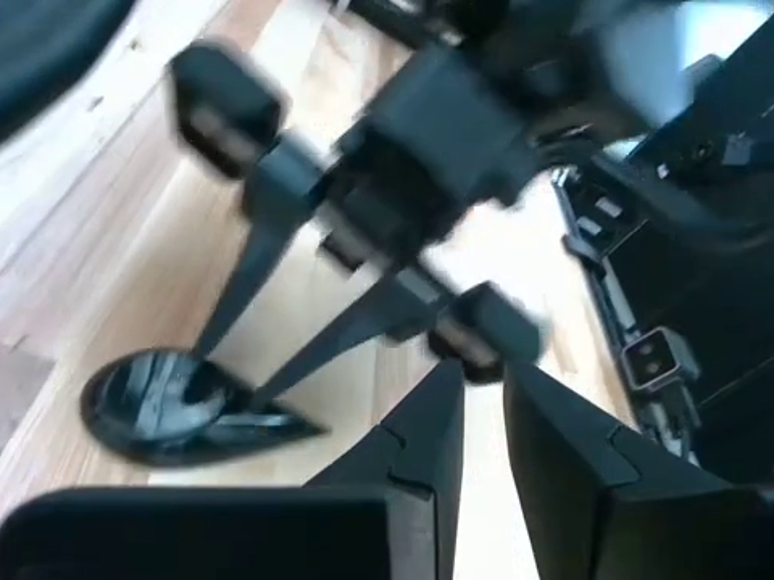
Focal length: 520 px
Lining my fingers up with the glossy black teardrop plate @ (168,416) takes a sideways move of 11.2 cm to the left.
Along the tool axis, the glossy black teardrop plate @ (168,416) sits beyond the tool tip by 7.1 cm.
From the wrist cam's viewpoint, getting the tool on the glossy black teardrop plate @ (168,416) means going down.
